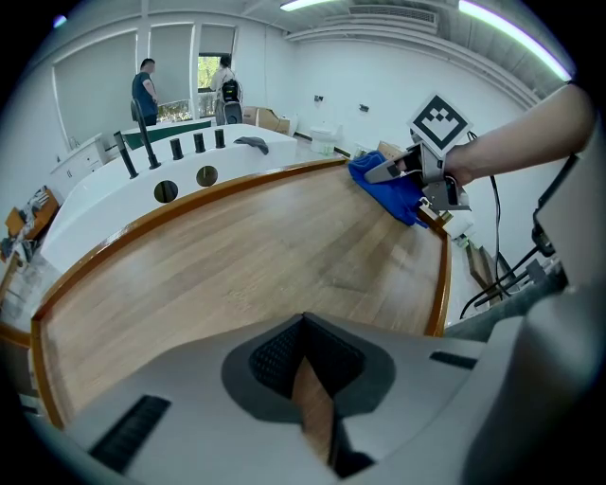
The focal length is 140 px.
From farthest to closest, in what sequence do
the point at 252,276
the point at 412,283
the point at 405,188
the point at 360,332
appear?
the point at 405,188, the point at 412,283, the point at 252,276, the point at 360,332

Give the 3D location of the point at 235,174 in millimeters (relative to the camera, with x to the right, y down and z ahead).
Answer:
(-359, -372, 685)

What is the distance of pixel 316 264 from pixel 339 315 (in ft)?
0.172

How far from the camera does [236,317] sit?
98 mm

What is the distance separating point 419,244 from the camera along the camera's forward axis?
0.201m

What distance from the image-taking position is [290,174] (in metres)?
0.224

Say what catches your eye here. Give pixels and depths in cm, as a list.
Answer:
- cloth (388, 188): 22.2 cm

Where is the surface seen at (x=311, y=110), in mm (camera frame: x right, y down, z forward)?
(208, -3262, 2743)

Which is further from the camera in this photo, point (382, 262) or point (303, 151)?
point (303, 151)

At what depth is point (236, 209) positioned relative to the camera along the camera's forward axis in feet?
0.522

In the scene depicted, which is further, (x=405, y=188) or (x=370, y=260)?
(x=405, y=188)

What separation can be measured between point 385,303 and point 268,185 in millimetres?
212

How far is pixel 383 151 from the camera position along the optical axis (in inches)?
68.14

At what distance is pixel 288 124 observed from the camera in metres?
2.476

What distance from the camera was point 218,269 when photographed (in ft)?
0.379

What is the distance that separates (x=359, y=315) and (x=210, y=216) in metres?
0.185

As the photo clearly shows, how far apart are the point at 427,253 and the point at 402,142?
309.5 cm

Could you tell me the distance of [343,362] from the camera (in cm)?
6.7
